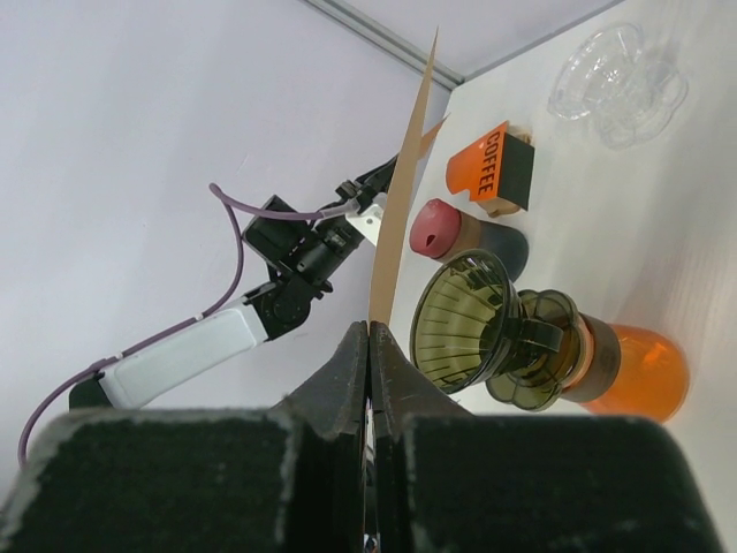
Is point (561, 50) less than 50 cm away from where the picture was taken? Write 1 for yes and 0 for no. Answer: 0
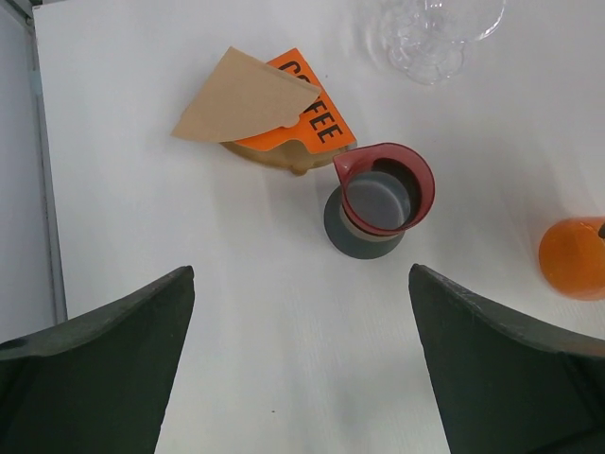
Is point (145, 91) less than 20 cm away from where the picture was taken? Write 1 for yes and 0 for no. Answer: 0
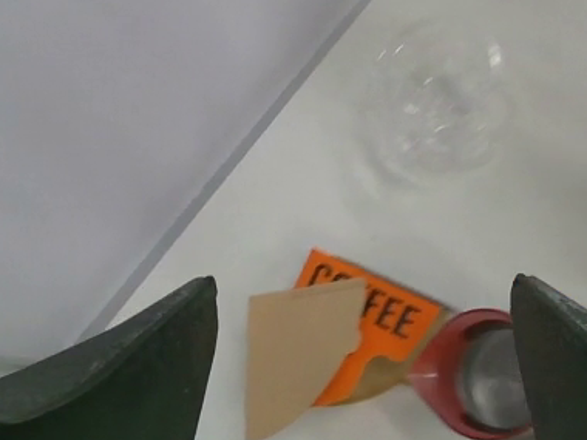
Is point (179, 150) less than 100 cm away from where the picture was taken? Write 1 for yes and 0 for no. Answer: 1
